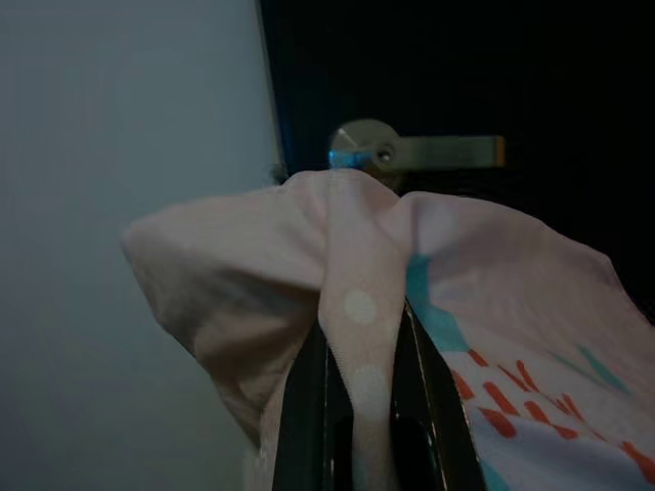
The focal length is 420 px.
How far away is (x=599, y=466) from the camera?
98mm

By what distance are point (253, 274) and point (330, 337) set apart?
43 mm

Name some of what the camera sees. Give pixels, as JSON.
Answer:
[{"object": "door handle", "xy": [415, 151]}]

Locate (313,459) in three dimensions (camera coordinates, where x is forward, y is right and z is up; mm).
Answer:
(61, -3, -32)

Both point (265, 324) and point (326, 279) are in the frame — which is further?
point (265, 324)

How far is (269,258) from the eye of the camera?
11.0 cm

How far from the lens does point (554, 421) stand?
104 mm

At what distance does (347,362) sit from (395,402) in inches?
0.40

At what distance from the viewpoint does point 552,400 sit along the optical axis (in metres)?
0.120

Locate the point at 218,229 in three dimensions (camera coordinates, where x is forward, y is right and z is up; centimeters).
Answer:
(12.5, -3.4, 0.4)

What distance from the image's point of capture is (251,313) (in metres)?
0.117

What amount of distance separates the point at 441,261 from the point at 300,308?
0.167ft

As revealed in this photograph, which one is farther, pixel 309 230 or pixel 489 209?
pixel 489 209

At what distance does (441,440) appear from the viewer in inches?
2.46

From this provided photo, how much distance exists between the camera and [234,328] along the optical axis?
0.121 meters

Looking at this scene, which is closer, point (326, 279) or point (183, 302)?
point (326, 279)

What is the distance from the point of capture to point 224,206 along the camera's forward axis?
0.446 ft

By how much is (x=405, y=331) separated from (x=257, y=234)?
0.189 ft
